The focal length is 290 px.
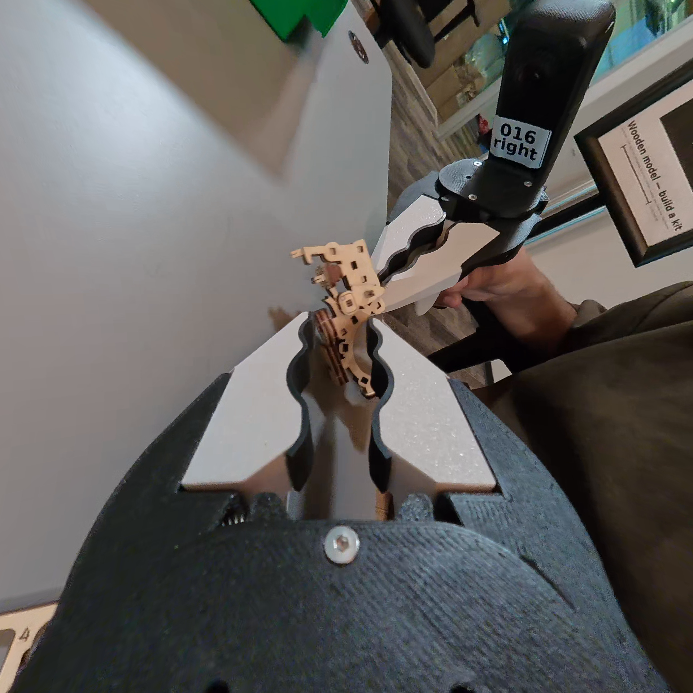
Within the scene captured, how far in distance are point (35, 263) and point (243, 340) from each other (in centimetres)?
7.0

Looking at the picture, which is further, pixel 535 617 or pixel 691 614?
pixel 691 614

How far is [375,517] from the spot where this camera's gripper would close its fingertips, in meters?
0.11

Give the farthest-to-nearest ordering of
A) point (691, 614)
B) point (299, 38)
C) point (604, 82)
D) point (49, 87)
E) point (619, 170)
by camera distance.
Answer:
1. point (604, 82)
2. point (619, 170)
3. point (299, 38)
4. point (691, 614)
5. point (49, 87)

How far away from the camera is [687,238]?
17.93 inches

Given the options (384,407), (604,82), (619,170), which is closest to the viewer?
(384,407)

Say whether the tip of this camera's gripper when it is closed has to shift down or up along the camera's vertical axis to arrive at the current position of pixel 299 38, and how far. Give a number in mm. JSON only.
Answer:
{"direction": "up", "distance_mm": 242}

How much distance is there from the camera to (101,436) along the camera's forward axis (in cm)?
9.2

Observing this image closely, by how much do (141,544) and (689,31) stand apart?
3.31m

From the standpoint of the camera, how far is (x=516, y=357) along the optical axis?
391 mm

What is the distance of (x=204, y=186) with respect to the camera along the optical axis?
0.465 feet

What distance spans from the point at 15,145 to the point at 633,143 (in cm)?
71.2

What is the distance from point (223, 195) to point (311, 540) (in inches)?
6.21

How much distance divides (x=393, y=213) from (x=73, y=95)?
16.6 centimetres

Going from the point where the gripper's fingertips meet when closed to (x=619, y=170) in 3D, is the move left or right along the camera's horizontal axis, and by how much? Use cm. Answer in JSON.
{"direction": "right", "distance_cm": 44.6}

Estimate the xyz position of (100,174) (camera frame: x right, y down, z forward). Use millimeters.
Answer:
(-93, -65, 110)

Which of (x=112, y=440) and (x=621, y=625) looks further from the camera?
(x=112, y=440)

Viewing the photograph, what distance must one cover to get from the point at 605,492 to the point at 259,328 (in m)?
0.27

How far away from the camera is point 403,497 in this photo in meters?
0.07

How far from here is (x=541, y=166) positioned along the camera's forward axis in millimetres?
201

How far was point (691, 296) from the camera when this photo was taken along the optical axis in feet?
0.91

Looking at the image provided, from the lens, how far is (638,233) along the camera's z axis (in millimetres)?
483

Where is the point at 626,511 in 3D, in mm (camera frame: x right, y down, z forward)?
(189, 112, 197)

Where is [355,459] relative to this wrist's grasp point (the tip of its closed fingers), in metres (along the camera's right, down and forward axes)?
(0.005, 0.080, 0.015)

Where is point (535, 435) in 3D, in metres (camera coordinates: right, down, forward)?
(0.175, 0.083, 0.270)

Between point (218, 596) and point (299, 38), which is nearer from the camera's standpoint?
point (218, 596)

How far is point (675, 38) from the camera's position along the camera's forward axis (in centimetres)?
178.7
